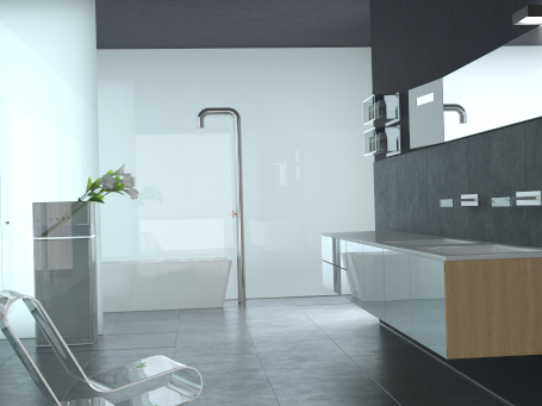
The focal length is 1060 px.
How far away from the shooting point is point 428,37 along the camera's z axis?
362 inches

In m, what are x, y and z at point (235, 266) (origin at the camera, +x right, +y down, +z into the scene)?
(-0.53, 0.94, 15.88)

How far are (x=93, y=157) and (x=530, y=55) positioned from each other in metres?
6.68

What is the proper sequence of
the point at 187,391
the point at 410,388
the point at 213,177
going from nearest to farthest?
the point at 187,391 < the point at 410,388 < the point at 213,177

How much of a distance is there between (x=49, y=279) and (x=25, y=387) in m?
2.64

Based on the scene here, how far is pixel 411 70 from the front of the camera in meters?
9.95

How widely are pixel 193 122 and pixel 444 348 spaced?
10.5 meters

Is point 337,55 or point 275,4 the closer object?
point 275,4

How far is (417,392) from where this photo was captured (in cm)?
764

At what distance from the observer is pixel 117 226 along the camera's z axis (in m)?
15.8

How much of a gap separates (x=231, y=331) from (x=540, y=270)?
6.49 metres

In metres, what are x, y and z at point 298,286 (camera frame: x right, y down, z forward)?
(0.42, 1.25, 15.95)

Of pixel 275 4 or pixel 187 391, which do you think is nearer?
pixel 187 391

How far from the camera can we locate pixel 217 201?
15.9 m

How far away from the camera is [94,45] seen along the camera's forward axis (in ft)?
39.2

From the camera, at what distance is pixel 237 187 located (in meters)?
15.1

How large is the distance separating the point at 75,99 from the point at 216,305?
402 centimetres

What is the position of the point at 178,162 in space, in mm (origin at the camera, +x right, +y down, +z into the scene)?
(-1373, -604, 15827)

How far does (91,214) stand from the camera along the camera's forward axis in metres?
11.2

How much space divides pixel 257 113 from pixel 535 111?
988 centimetres

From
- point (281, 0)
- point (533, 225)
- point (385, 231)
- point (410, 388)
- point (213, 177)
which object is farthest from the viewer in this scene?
point (213, 177)

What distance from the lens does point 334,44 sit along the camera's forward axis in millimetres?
15824
